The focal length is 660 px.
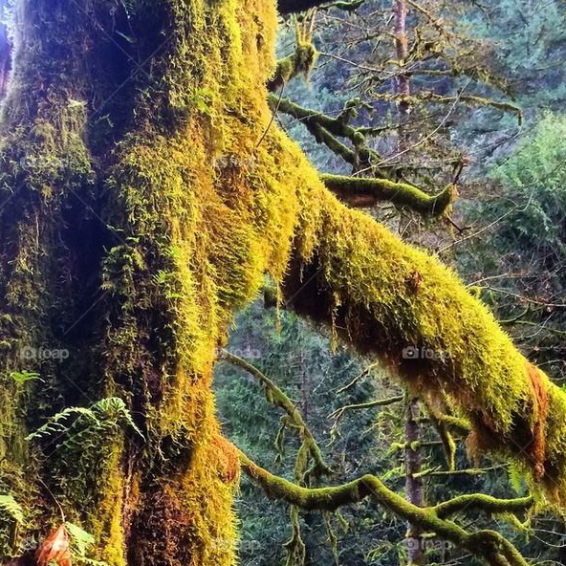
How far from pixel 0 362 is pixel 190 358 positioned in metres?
0.50

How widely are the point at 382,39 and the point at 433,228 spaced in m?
5.36

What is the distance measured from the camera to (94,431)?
154cm

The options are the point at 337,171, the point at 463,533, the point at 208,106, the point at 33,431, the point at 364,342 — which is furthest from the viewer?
the point at 337,171

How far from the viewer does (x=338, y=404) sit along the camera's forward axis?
14.0 metres

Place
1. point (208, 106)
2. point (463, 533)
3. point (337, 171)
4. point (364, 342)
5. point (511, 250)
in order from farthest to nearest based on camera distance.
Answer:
point (337, 171)
point (511, 250)
point (463, 533)
point (364, 342)
point (208, 106)

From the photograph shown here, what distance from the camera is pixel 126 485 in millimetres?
1614

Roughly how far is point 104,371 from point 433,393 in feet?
5.51

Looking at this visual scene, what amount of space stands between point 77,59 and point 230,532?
1474 millimetres

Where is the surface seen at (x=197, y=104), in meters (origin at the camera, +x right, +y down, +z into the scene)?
(-0.26, -0.54, 2.04)

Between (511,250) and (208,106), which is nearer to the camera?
(208,106)

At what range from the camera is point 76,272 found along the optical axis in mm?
1795

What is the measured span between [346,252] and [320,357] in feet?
44.8

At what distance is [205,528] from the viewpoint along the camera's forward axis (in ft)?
5.81

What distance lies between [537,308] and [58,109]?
7.59m

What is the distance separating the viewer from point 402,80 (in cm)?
1031

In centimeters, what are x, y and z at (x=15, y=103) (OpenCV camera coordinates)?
(-77, -52, 188)

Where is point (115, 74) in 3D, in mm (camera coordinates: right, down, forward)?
(-514, -635, 2026)

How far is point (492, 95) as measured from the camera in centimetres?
1767

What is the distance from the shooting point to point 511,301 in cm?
1007

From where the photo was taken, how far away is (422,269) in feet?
8.93

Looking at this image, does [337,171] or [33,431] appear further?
[337,171]
